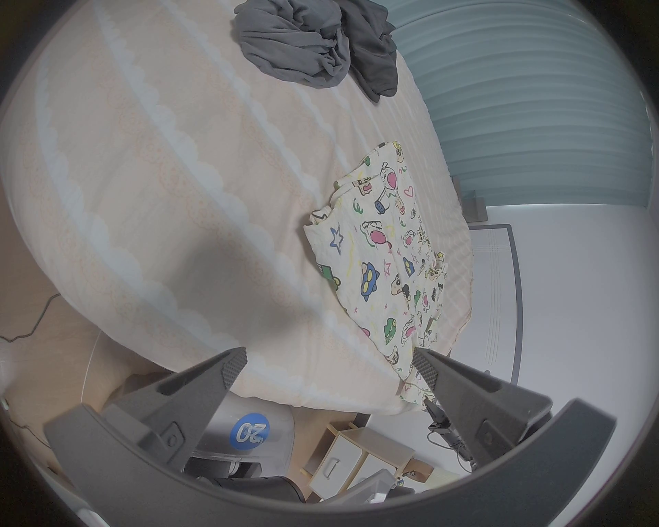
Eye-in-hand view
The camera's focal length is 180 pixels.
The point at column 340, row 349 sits 19.9 centimetres from the camera.
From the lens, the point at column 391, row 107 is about 34.3 centimetres away.
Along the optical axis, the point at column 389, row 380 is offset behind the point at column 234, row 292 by 19.0 centimetres.
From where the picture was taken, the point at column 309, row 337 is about 16.7 centimetres away.
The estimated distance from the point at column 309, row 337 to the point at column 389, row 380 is 25.6 centimetres.
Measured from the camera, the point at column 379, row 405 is 30.4 centimetres away.
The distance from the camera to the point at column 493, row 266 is 103.2 centimetres.
